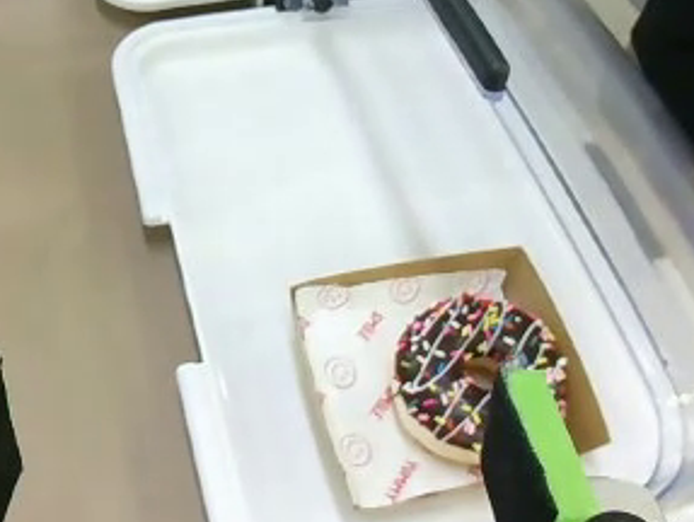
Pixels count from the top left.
Query: I want to know how far the surface at (197, 131) is from the camera. (in m)
Result: 0.571 m
Query: I want to know how far the surface at (477, 520) is from the camera. (in m)
Result: 0.439 m
Query: I want to know how far the surface at (530, 13) is from the camera. (in m)
Result: 0.410 m
Query: I want to know how far the surface at (206, 499) is from the camera. (in m)
Result: 0.409 m
Query: I want to know how far the surface at (506, 32) is from the camera. (in m)
Result: 0.384 m
